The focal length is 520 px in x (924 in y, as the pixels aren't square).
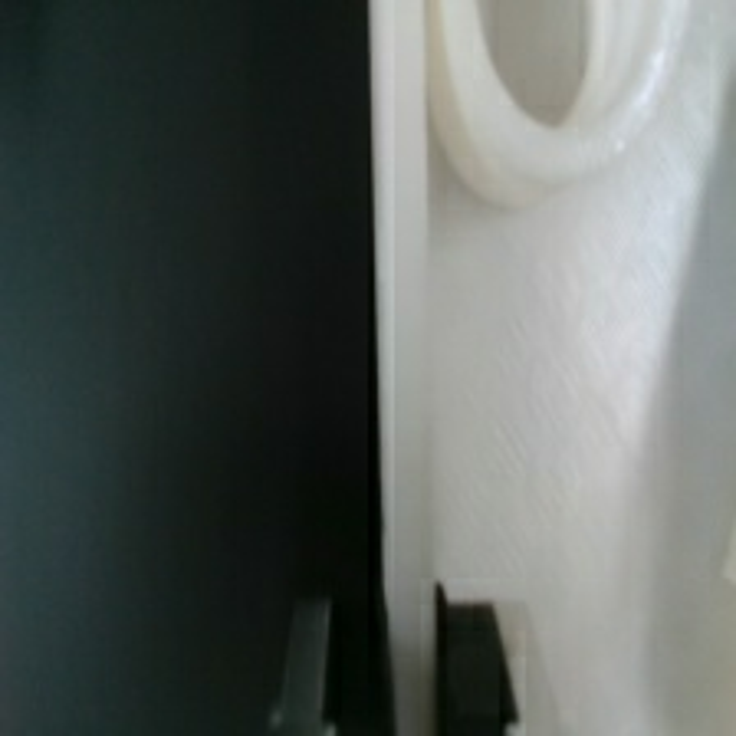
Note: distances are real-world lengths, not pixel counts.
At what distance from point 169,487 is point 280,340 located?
29mm

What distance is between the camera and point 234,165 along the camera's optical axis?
0.105 m

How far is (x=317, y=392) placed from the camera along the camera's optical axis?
10.9cm

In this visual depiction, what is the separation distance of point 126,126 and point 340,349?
1.94 inches

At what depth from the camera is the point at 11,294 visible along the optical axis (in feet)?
0.343

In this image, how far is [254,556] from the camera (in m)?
0.109

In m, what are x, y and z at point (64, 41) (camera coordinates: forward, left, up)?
(0.103, 0.061, 0.036)

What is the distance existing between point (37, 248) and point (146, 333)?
23mm

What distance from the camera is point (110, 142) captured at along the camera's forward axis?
10.4 cm

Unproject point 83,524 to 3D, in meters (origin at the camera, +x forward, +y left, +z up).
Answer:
(0.108, 0.060, -0.019)

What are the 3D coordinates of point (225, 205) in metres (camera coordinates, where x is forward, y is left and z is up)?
(0.105, 0.030, 0.018)

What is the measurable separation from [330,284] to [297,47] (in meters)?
0.027

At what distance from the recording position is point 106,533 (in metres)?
0.108

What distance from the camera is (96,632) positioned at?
0.109 m

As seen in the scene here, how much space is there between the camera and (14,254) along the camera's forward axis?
0.104 meters

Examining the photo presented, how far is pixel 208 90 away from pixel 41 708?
0.081m

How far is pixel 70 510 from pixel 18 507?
11 millimetres

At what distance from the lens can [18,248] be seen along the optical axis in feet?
0.342
